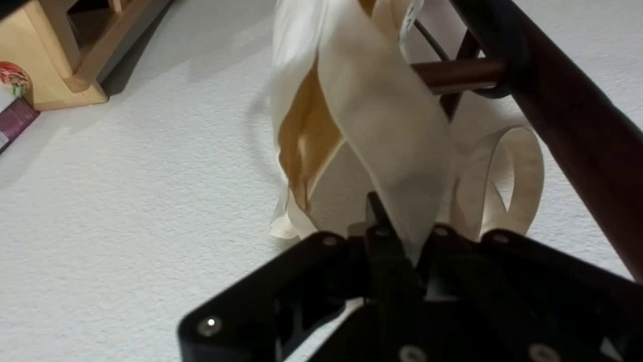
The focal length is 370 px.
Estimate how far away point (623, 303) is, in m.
0.09
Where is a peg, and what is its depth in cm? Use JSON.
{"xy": [461, 75], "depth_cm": 21.5}
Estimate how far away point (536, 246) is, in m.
0.12
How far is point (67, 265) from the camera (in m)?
0.48
